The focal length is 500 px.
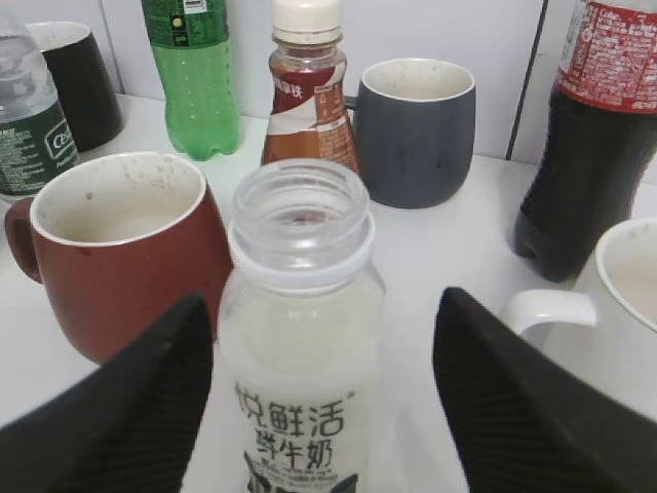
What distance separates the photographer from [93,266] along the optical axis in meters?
0.21

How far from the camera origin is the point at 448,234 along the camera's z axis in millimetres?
337

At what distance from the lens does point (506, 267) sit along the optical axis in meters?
0.31

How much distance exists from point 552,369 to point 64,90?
42.0 centimetres

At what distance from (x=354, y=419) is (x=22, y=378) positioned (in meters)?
0.19

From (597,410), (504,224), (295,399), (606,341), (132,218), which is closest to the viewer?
(597,410)

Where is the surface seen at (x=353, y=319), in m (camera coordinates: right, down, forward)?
(0.006, 0.026, 0.141)

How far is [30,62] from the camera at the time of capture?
0.31m

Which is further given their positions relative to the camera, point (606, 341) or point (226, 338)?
point (606, 341)

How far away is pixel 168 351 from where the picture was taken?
9.3 centimetres

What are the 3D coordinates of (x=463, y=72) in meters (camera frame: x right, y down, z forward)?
(0.090, -0.106, 0.346)

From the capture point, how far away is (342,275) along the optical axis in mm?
129

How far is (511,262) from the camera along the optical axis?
1.034ft

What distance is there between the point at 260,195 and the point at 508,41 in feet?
0.99

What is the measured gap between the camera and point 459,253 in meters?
0.32

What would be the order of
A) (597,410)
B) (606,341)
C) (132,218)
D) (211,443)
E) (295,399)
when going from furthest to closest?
1. (132,218)
2. (211,443)
3. (606,341)
4. (295,399)
5. (597,410)

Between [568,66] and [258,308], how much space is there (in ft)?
0.66

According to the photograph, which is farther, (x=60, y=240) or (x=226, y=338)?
(x=60, y=240)

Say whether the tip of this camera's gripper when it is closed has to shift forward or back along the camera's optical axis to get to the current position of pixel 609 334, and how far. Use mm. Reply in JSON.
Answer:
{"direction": "forward", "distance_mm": 59}

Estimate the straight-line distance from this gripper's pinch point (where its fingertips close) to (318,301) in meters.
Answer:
0.01

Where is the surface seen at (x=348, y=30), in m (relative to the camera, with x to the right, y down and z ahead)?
(0.014, -0.159, 0.406)

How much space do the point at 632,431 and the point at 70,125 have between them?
1.443 ft

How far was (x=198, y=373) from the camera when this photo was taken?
0.11 m

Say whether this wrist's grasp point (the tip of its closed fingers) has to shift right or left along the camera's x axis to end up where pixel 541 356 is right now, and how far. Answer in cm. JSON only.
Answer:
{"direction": "right", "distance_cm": 3.8}

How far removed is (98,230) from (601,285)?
0.779ft

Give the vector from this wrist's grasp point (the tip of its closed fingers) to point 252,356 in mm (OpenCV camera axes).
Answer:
(-21, 10, 18)

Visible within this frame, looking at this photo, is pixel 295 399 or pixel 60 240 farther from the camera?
pixel 60 240
